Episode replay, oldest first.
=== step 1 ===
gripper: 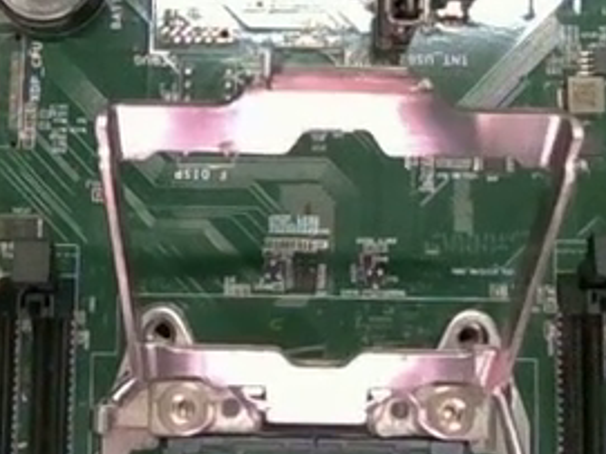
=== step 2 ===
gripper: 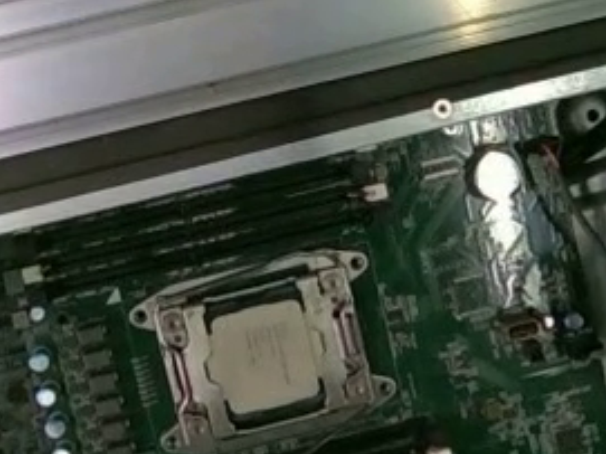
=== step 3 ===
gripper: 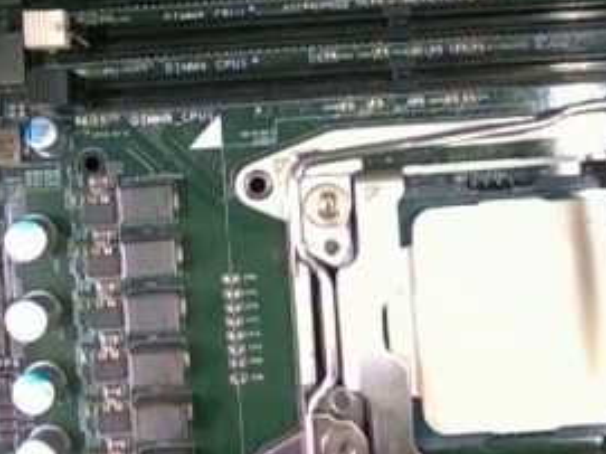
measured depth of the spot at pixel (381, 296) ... 0.169 m
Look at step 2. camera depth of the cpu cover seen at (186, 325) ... 0.370 m
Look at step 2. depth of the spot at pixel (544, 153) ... 0.383 m
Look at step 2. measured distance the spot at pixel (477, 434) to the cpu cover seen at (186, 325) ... 0.136 m
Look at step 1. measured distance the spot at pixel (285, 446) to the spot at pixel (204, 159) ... 0.053 m
